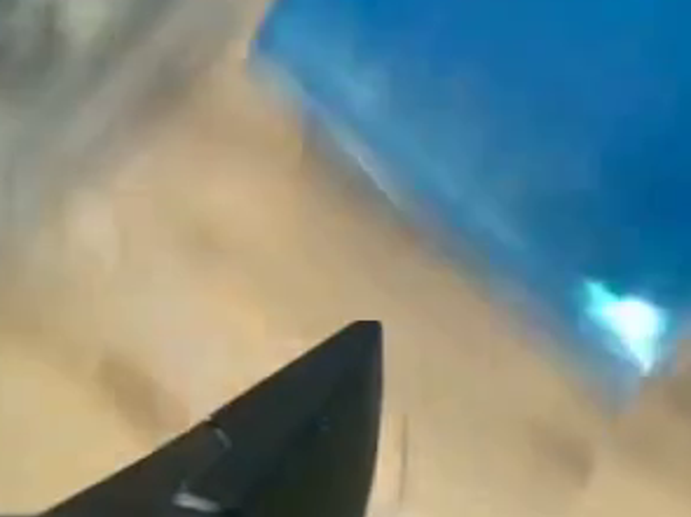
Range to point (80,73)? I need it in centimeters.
29.7 centimetres.
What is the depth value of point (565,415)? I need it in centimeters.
The depth is 22.9 centimetres.
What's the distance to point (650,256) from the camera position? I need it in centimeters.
It's roughly 19.1 centimetres from the lens.
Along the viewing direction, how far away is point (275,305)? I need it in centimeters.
Maybe 27.2 centimetres.
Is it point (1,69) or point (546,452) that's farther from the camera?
Point (1,69) is farther.
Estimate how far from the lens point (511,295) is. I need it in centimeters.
The camera is 23.2 centimetres from point (511,295).
